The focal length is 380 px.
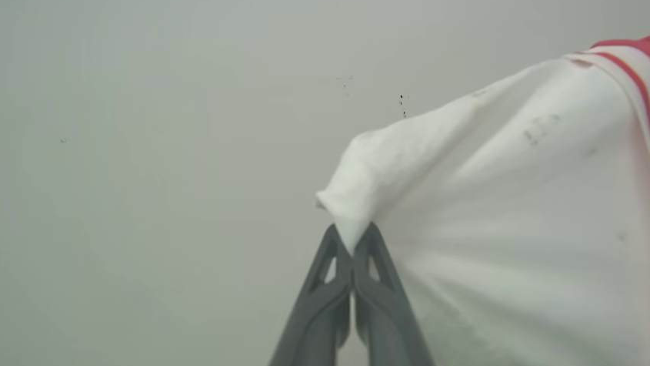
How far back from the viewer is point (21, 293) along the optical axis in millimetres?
600

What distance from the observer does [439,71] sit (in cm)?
57.9

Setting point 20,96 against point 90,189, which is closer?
point 20,96

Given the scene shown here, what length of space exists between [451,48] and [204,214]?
18.09 inches

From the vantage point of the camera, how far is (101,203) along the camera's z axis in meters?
0.594

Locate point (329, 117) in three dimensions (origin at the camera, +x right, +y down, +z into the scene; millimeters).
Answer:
(8, -100, 584)

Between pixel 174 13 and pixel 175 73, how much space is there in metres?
0.081

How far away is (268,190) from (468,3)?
424mm

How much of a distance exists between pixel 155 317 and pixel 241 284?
14.1 cm

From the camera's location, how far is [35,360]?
603 millimetres

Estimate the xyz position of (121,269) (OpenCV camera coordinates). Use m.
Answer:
(-0.310, 0.133, 0.596)

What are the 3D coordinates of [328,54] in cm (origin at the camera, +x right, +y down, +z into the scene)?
(0.7, -19.4, 58.1)

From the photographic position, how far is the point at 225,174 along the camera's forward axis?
23.21 inches

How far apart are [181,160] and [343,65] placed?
284 mm

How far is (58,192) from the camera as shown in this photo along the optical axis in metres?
0.595

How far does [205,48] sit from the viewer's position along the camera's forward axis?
1.900 feet

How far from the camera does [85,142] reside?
59.0 centimetres

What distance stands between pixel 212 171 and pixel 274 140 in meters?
0.104

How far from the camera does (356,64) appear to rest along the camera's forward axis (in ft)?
1.905
